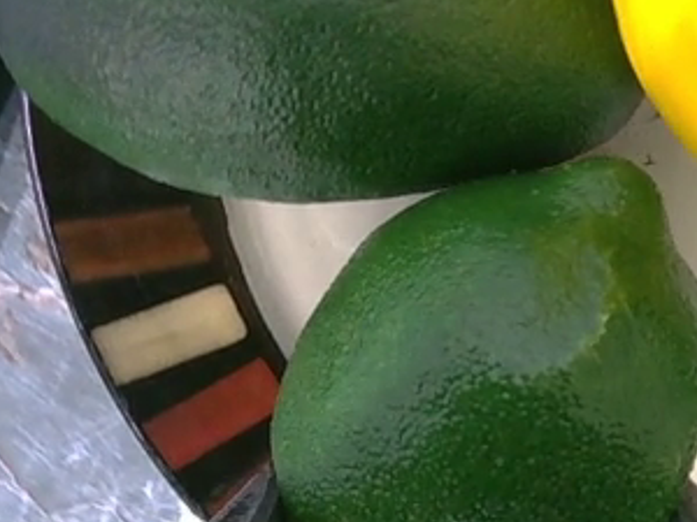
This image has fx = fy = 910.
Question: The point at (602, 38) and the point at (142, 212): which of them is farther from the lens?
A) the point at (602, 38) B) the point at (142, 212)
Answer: B

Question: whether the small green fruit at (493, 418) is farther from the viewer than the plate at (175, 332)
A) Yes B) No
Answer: B

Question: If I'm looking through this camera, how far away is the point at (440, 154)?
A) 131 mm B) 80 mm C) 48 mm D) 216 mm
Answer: A

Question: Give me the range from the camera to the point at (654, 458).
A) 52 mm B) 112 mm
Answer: B

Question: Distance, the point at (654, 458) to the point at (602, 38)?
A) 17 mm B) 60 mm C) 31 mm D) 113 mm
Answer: B

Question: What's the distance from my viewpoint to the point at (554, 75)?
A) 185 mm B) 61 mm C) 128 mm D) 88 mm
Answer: C

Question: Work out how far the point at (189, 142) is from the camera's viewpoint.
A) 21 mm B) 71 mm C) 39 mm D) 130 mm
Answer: D

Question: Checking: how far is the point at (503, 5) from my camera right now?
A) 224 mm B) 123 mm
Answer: B

